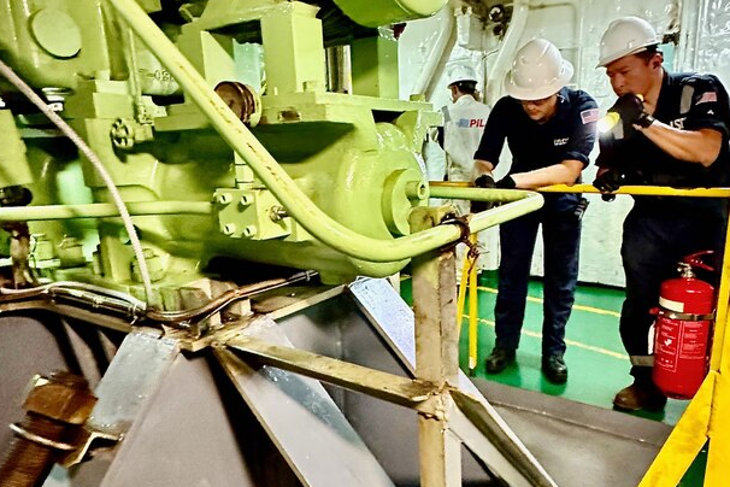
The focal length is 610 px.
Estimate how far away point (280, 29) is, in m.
1.291
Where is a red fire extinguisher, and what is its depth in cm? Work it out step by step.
Pixel: (683, 329)
Edges: (675, 399), (696, 252)
Size in pixels = √((696 − 675)² + (399 − 252)²) = 148 px
Real size ≈ 59.6 cm
Distance = focal length × real size ÷ size in pixels = 610 × 59.6 ÷ 148 = 245.6 cm
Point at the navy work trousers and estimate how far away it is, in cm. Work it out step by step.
Pixel: (659, 264)
Edges: (631, 371), (689, 211)
Size in pixels = √((689 − 631)² + (371 − 211)²) = 170 px
Real size ≈ 74.1 cm
Distance = focal length × real size ÷ size in pixels = 610 × 74.1 ÷ 170 = 265.9 cm
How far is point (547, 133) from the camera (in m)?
2.904
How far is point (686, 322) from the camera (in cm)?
242.1
